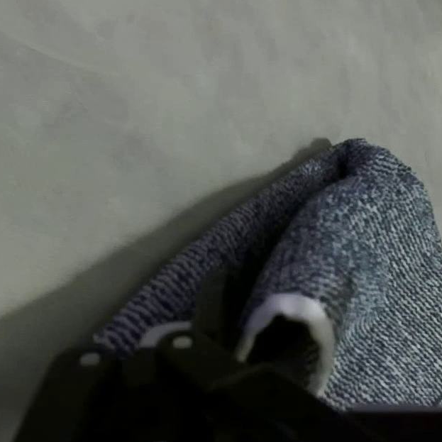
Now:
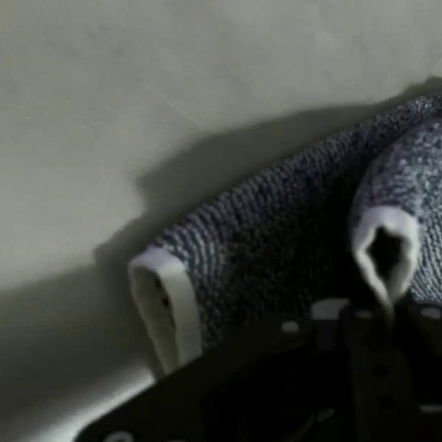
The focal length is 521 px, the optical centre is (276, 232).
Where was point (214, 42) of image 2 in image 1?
[153, 178]
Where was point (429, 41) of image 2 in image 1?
[326, 125]
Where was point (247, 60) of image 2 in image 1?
[183, 186]
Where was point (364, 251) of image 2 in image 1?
moved
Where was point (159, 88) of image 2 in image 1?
[114, 233]
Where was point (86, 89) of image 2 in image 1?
[51, 253]
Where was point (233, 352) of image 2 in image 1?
on the gripper
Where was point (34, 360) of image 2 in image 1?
out of view
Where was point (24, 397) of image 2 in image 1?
out of view
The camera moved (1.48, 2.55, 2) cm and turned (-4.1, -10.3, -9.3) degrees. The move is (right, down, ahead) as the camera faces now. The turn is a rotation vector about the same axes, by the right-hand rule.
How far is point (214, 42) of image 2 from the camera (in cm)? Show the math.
Match in image 1: (153, 178)
Lens distortion: small
Without the rotation = (153, 178) rotated by (4.1, 10.3, 9.3) degrees = (261, 130)
Parallax in y = 130 - 42 = 88 px
Pixels from centre = 130 - 232 = -102 px
Depth = (focal length * move down - pixels from centre * move ahead) / parallax = (521 * 2.55 - (-102) * 2) / 88 = (1328.55 - (-204)) / 88 = 1532.55 / 88 = 17.4 cm
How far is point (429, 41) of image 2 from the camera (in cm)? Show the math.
Match in image 1: (326, 125)
Lens distortion: small
Without the rotation = (326, 125) rotated by (4.1, 10.3, 9.3) degrees = (446, 99)
Parallax in y = 99 - 41 = 58 px
Pixels from centre = 99 - 232 = -133 px
Depth = (focal length * move down - pixels from centre * move ahead) / parallax = (521 * 2.55 - (-133) * 2) / 58 = (1328.55 - (-266)) / 58 = 1594.55 / 58 = 27.5 cm
